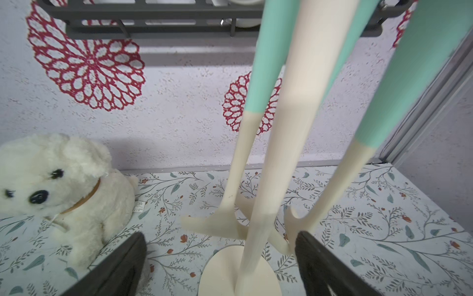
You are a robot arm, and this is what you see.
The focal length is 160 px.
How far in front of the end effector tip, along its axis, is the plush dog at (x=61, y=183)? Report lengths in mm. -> 123mm ahead.
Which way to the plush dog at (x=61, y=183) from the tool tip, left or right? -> Left, no doubt.
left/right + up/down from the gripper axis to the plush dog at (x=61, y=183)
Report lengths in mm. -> Go 229mm left and 60mm down.
